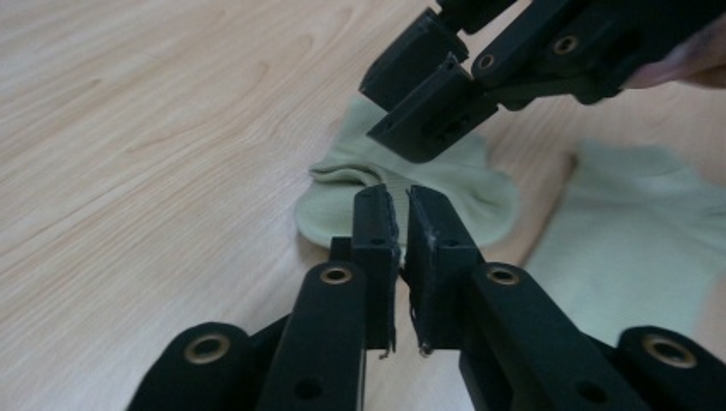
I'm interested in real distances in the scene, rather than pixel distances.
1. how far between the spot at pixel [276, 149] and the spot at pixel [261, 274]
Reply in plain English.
The spot at pixel [261, 274] lies at a distance from the spot at pixel [276, 149] of about 7.1 cm.
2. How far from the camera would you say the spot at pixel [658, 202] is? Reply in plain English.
The distance from the camera to the spot at pixel [658, 202] comes out to 19.8 cm.
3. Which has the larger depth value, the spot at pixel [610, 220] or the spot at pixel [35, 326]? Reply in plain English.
As for the spot at pixel [610, 220] and the spot at pixel [35, 326], the farther away is the spot at pixel [610, 220].
